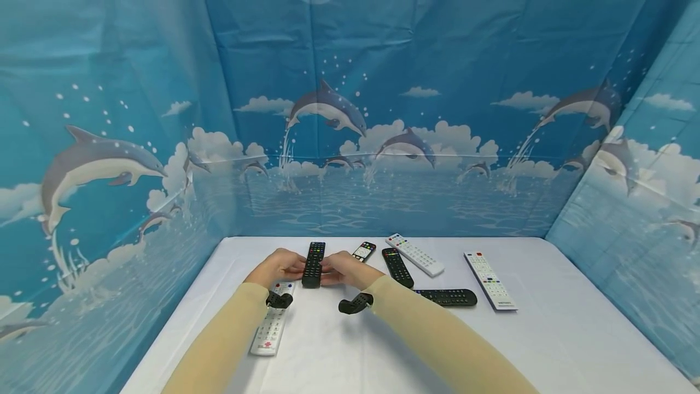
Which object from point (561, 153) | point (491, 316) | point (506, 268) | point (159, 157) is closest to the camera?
point (159, 157)

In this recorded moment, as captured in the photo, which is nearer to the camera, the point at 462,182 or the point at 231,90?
the point at 231,90

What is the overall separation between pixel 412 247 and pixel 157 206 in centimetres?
62.3

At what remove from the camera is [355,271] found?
1.789ft

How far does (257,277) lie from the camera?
53.6 cm

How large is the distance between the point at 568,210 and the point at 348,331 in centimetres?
67.0

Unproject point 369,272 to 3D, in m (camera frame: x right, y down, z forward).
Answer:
(0.058, 0.169, 0.524)

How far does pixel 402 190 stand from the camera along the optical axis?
728 millimetres

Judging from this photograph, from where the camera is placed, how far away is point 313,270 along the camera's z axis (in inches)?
26.55

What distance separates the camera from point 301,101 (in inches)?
23.86

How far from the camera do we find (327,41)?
528 millimetres

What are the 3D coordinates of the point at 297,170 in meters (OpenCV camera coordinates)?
(-0.115, -0.076, 0.691)

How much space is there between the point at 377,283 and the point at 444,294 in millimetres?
222

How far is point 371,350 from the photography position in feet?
1.73

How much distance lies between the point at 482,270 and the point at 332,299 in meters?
0.38

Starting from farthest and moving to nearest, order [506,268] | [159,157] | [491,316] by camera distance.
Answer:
1. [506,268]
2. [491,316]
3. [159,157]

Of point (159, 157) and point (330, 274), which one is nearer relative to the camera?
point (159, 157)

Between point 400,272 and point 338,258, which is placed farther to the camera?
point 400,272

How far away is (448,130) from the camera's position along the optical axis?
619 mm

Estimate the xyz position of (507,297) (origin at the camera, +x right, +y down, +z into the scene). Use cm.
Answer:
(37.2, 24.9, 58.0)

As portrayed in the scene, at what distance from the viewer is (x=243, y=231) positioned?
81.7 cm

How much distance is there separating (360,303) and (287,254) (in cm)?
21.7

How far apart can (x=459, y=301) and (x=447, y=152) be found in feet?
1.28
